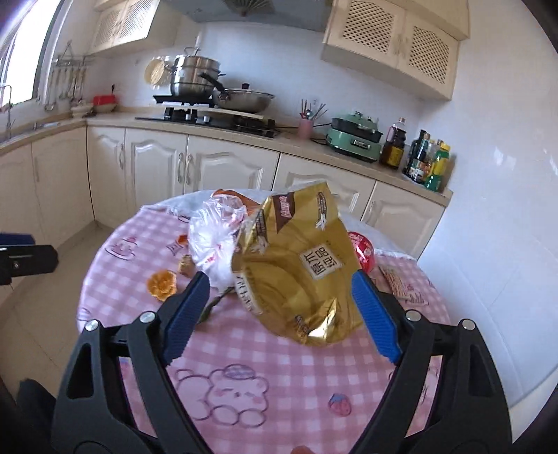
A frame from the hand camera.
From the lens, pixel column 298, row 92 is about 119 centimeters away.
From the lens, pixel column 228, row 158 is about 85 centimeters away.
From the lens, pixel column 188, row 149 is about 85 centimeters away.
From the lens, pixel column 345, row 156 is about 90 centimeters away.
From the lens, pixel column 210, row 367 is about 15 centimeters away.
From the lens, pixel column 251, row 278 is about 15 centimeters away.
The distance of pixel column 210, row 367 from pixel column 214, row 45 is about 166 centimeters.
